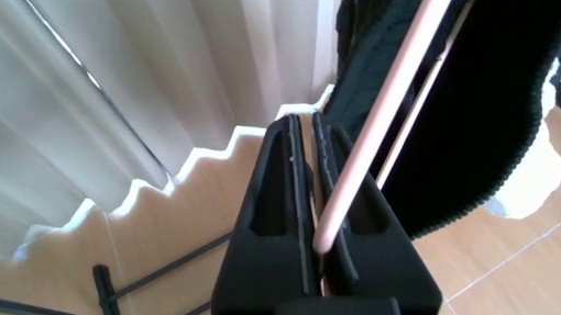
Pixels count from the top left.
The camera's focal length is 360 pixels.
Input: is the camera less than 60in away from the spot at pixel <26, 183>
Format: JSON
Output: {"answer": true}
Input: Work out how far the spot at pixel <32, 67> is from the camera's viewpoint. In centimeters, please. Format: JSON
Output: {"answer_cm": 77.0}
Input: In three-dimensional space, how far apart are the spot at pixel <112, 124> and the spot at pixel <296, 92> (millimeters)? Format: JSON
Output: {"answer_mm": 668}
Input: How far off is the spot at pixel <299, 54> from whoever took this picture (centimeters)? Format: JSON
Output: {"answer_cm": 121.0}
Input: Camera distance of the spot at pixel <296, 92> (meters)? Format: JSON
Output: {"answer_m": 1.375}
